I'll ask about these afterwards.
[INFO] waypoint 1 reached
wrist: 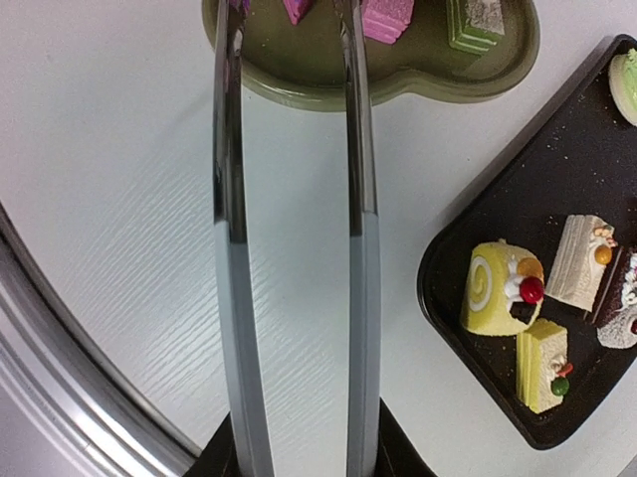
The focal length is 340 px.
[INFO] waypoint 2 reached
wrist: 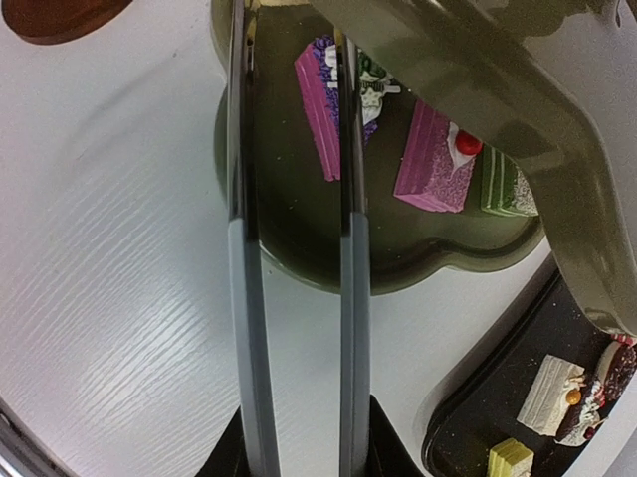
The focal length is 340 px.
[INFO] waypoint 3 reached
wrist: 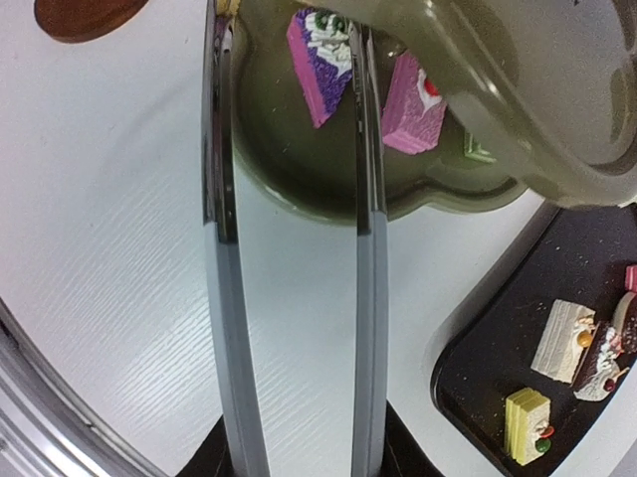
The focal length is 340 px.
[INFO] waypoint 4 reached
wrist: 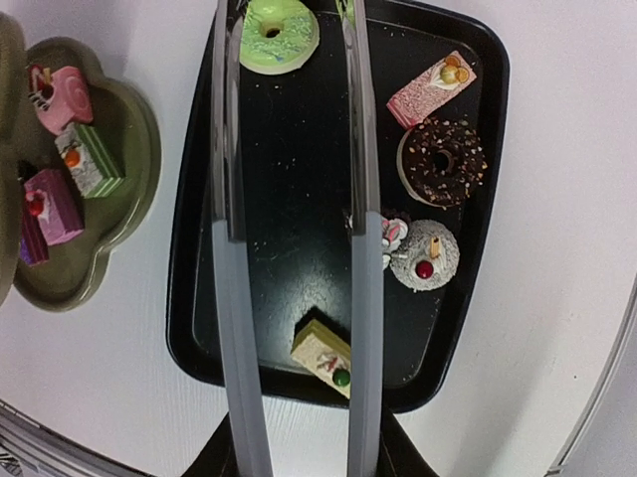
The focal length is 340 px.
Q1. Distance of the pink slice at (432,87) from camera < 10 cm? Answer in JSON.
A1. {"estimate": false}

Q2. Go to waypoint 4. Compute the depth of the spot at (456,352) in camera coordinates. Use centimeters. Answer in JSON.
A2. {"estimate_cm": 28.3}

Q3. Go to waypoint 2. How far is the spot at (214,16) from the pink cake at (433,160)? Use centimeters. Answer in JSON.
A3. {"estimate_cm": 14.7}

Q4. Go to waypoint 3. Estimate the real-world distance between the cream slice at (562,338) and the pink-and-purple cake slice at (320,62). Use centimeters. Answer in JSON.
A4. {"estimate_cm": 27.7}

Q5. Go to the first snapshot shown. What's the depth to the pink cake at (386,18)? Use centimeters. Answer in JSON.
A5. {"estimate_cm": 16.8}

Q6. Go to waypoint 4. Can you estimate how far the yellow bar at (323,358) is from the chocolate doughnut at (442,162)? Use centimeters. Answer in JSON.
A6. {"estimate_cm": 17.6}

